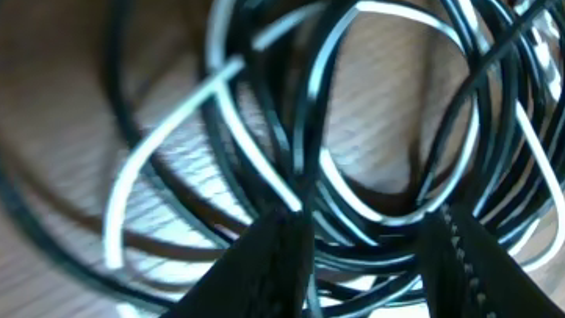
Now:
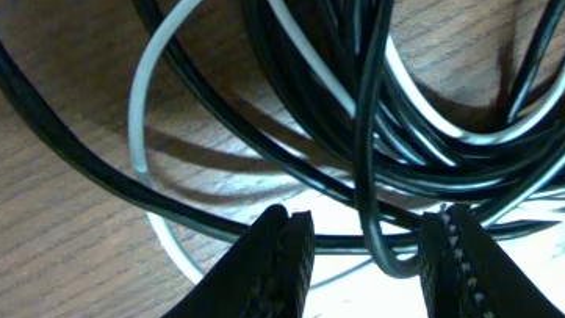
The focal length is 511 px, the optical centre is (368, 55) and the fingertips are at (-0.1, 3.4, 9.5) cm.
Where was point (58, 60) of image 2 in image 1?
[42, 175]
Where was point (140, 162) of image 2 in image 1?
[114, 260]
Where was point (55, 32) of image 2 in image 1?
[40, 152]
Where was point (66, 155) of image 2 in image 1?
[48, 257]
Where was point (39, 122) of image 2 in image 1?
[27, 230]
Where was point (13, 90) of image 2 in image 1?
[6, 202]
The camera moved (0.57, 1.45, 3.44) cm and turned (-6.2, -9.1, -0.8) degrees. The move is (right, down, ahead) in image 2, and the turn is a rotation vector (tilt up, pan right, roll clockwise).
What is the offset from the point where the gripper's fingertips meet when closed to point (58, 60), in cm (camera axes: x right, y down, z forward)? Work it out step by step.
Match in image 1: (42, 175)
Lens distortion: small
Without the rotation = (42, 175) rotated by (6.2, 9.1, 0.8) degrees = (150, 107)
Disparity in x = 150 − 58 = 92 px
Pixels from centre = 150 − 368 = -218 px
Depth = (focal length × move right − pixels from centre × move ahead) / disparity = (511 × 0.57 − (-218) × 3.44) / 92 = (291.27 − (-749.92)) / 92 = 1041.19 / 92 = 11.3 cm
Right of the camera = (x − centre x) × depth / focal length = (58 − 368) × 11.3 / 511 = -6.9 cm
Down from the camera = (y − centre y) × depth / focal length = (60 − 55) × 11.3 / 511 = 0.1 cm
From the fingertips = (right, down, depth) − fingertips = (-6.9, 0.1, 11.3) − (-0.1, 3.4, 9.5) = (-6.8, -3.3, 1.8) cm
Between the fingers? no
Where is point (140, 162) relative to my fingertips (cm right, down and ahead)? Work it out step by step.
Match in image 1: (114, 260)
Lens distortion: small
Without the rotation = (114, 260) rotated by (6.2, 9.1, 0.8) degrees = (213, 185)
Disparity in x = 213 − 140 = 73 px
Pixels from centre = 213 − 368 = -155 px
Depth = (focal length × move right − pixels from centre × move ahead) / disparity = (511 × 0.57 − (-155) × 3.44) / 73 = (291.27 − (-533.2)) / 73 = 824.47 / 73 = 11.3 cm
Right of the camera = (x − centre x) × depth / focal length = (140 − 368) × 11.3 / 511 = -5.0 cm
Down from the camera = (y − centre y) × depth / focal length = (162 − 55) × 11.3 / 511 = 2.4 cm
From the fingertips = (right, down, depth) − fingertips = (-5.0, 2.4, 11.3) − (-0.1, 3.4, 9.5) = (-4.9, -1.0, 1.8) cm
Between the fingers? no
